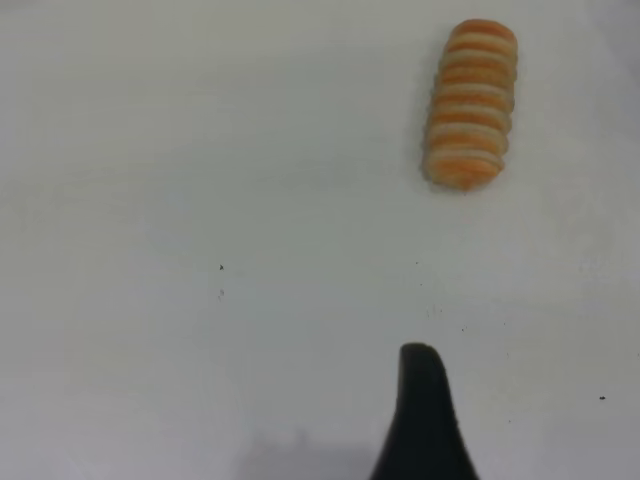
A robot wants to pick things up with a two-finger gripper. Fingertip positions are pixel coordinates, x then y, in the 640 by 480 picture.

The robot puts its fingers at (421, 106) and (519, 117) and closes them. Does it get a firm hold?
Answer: Yes

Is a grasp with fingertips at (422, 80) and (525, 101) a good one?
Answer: Yes

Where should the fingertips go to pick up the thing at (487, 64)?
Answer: [[418, 101], [523, 117]]

